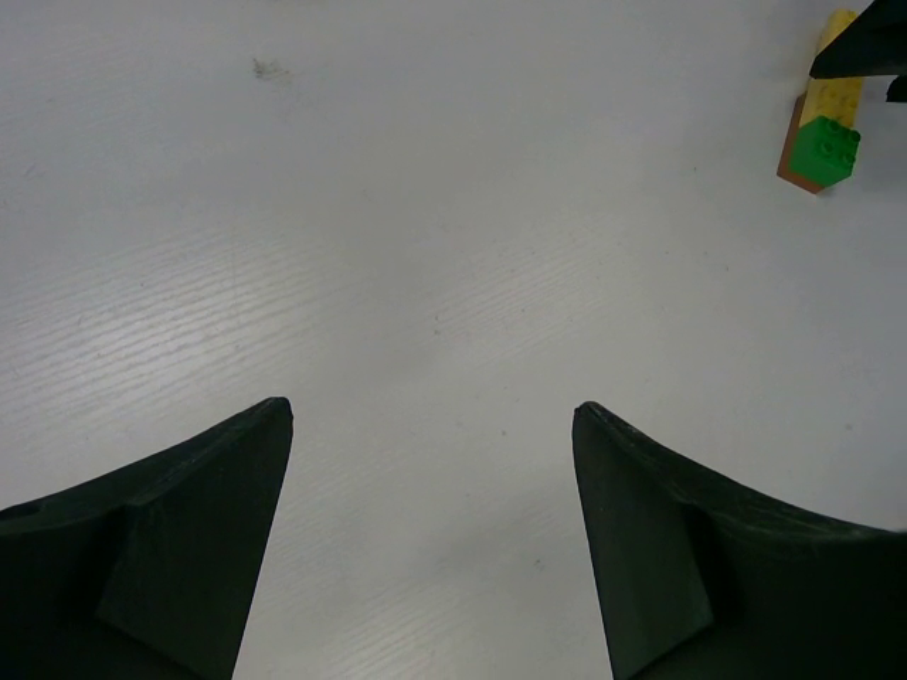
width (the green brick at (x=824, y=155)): 3.7 cm
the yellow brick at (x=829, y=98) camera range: 36.0 cm
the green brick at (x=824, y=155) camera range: 34.4 cm
